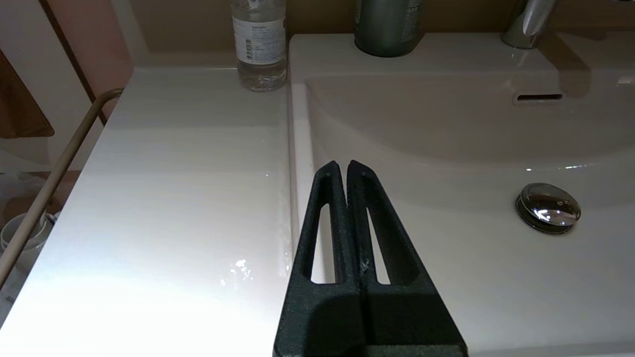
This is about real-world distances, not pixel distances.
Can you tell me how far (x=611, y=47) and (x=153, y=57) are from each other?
2.015ft

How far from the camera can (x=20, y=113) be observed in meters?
0.526

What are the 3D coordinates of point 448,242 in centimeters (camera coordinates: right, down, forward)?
(14.5, 7.1, 39.7)

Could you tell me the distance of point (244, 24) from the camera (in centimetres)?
42.1

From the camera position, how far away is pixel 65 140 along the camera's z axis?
23.45 inches

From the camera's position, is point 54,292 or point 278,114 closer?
point 54,292

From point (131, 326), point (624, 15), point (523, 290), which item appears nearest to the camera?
point (131, 326)

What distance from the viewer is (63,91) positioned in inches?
20.72

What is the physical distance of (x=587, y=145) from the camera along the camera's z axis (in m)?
0.477

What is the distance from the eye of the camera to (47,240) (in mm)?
303

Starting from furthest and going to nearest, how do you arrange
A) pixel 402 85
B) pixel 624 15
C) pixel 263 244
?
1. pixel 624 15
2. pixel 402 85
3. pixel 263 244

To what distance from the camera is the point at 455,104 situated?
0.446 metres

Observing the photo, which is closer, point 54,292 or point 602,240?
point 54,292

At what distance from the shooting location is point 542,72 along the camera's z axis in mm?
435

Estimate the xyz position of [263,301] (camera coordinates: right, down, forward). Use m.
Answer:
(-0.042, 0.096, 0.276)

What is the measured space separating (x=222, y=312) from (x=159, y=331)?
0.046 metres

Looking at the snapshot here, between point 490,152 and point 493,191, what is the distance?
5.4cm

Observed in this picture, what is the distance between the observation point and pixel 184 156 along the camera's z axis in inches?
15.20

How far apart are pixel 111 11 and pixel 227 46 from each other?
0.484ft

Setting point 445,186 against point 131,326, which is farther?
point 445,186

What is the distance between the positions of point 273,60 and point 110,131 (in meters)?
0.210

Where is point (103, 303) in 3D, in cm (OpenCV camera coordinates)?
(-16.4, 9.6, 26.7)

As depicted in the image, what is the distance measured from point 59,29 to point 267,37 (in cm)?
28.2
